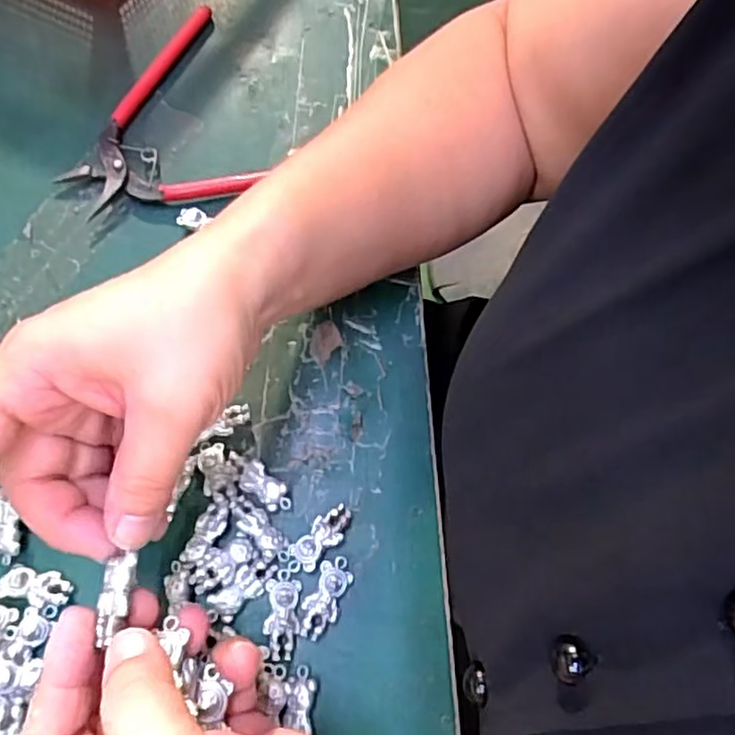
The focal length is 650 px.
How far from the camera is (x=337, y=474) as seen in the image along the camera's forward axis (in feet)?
0.960

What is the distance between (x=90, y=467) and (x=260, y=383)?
0.090m

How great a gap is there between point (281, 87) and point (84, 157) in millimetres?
117

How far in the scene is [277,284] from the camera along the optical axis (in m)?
0.238

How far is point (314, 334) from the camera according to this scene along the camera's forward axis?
12.45 inches

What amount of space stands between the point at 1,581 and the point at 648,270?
0.874 ft

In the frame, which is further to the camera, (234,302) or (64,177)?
(64,177)

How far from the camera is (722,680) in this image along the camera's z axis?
132 mm

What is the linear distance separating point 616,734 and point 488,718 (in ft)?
0.155

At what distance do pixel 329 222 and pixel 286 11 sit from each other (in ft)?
0.730

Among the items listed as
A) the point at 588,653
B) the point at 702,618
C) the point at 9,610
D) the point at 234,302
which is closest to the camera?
the point at 702,618

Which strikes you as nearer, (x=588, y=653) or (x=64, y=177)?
(x=588, y=653)

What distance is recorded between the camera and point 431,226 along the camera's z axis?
29.1cm

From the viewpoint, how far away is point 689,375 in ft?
0.507

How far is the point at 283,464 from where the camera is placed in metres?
0.293

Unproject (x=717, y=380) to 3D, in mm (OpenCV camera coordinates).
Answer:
(80, 3, 148)

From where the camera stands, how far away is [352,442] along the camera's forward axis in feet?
0.976

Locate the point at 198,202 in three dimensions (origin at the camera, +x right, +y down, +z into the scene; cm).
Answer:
(-8.8, -8.6, 34.0)

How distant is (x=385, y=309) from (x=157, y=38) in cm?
21.9

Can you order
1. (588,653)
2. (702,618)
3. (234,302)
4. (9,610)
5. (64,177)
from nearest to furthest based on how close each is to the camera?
1. (702,618)
2. (588,653)
3. (234,302)
4. (9,610)
5. (64,177)

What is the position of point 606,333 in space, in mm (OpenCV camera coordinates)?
(65, -9, 178)

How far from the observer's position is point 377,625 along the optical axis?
0.879ft

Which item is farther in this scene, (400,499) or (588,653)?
(400,499)
